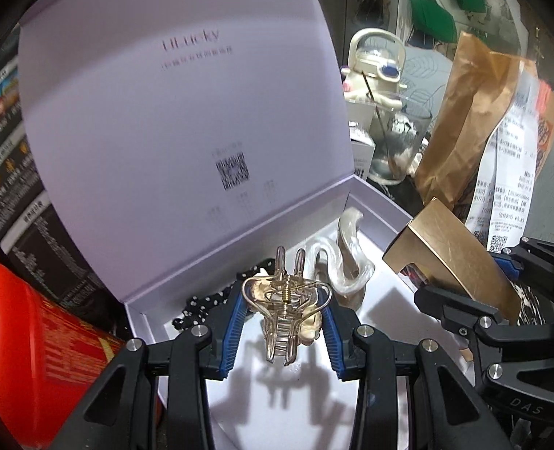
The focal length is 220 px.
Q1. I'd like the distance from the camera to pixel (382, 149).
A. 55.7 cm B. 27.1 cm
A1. B

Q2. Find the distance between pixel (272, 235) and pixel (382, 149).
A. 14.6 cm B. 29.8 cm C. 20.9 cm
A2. C

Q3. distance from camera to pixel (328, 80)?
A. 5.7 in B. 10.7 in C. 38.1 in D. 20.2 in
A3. A

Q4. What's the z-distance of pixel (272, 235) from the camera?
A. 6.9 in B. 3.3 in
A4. A

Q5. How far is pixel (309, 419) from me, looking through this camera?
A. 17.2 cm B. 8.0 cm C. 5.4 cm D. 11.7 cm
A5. D

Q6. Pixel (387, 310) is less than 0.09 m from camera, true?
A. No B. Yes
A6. A

